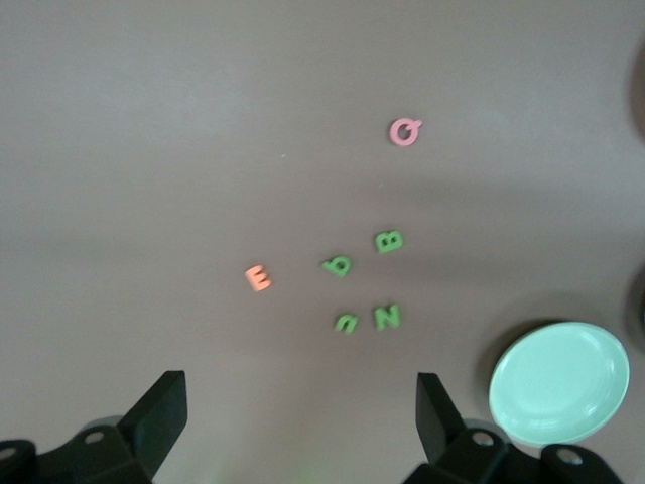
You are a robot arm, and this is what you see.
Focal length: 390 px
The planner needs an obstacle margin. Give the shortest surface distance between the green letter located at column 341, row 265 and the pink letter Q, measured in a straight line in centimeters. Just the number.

15.3

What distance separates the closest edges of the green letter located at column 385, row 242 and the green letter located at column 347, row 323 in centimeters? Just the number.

9.2

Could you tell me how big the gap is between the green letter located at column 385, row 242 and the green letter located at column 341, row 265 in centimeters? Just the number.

3.9

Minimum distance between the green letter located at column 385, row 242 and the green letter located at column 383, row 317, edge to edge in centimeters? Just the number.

7.4

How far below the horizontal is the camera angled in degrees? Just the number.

75

